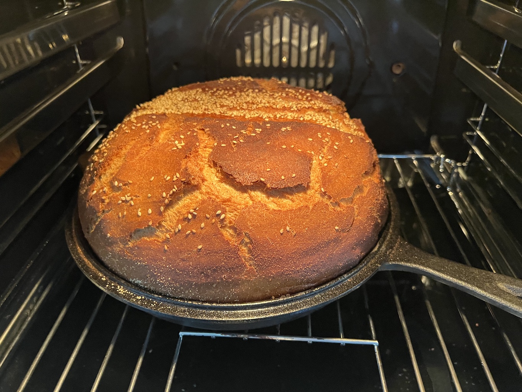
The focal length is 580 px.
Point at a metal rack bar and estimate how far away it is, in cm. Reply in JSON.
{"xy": [278, 337], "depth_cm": 45.7}
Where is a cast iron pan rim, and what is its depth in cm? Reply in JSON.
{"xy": [227, 309], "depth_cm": 41.3}
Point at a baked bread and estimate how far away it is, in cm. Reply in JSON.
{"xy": [233, 192], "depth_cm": 43.4}
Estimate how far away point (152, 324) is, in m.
0.475
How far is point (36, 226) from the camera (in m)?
0.518
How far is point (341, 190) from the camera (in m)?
0.445
